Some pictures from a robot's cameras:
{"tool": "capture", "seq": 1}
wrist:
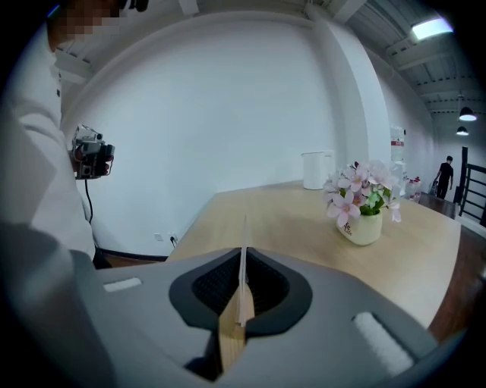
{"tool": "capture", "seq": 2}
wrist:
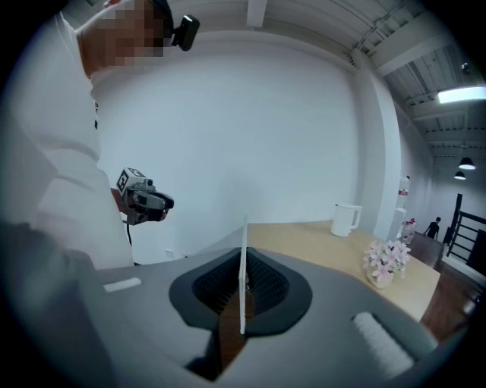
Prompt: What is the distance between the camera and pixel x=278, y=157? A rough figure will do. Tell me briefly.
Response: The scene depth at pixel x=278, y=157 is 871 millimetres.

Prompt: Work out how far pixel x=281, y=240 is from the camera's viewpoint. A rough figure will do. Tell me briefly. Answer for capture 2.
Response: The scene depth at pixel x=281, y=240 is 683 millimetres.

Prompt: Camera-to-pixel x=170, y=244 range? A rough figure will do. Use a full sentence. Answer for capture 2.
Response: Seen from the camera, pixel x=170, y=244 lies at a depth of 992 millimetres.

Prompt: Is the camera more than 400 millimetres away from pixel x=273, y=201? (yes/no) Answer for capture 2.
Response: Yes.

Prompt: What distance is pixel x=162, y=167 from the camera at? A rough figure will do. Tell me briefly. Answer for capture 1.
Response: The distance between the lens and pixel x=162, y=167 is 884 millimetres.

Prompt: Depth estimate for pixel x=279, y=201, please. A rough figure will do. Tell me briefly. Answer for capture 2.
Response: The photo places pixel x=279, y=201 at a depth of 928 millimetres.

